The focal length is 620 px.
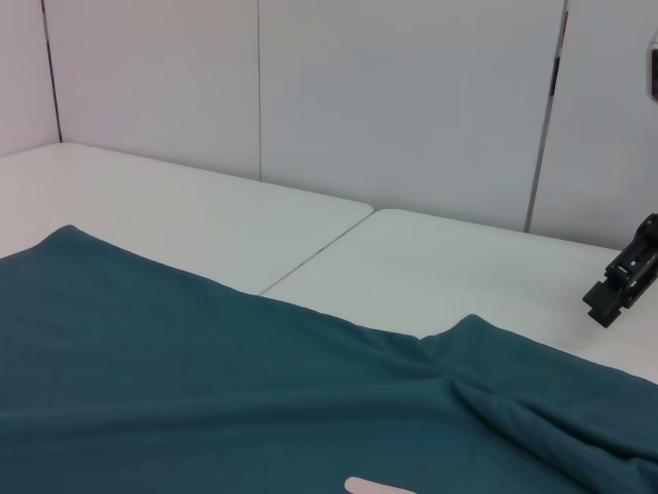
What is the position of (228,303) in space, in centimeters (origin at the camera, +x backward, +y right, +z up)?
(-56.6, -8.5, -4.7)

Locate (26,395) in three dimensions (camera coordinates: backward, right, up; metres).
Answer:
(-0.440, -0.206, -0.101)

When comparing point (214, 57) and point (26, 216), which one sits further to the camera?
point (214, 57)

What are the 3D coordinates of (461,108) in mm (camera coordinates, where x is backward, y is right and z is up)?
(-762, 168, 173)

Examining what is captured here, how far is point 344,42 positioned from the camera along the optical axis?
802 mm

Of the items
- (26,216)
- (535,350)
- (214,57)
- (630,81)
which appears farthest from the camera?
(214,57)

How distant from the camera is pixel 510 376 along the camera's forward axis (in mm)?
476

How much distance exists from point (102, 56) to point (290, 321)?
2.142ft

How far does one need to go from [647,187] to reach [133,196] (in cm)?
62.8

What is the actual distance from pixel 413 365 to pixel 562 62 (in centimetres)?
41.1

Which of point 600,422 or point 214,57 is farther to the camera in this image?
point 214,57

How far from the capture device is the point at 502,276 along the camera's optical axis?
2.132ft

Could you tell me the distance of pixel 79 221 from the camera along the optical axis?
2.460 feet

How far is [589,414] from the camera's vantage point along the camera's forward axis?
0.433 metres

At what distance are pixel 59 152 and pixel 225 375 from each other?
2.281ft

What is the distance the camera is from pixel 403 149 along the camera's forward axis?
0.814 metres

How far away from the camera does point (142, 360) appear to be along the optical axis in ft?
1.585

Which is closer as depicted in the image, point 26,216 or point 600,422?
point 600,422

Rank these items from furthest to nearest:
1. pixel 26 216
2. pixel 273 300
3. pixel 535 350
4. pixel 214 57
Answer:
pixel 214 57 > pixel 26 216 > pixel 273 300 > pixel 535 350

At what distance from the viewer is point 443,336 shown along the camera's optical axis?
0.522 metres

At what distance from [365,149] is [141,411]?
1.695 ft

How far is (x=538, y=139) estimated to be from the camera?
0.733 meters

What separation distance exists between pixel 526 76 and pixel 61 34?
0.719 m
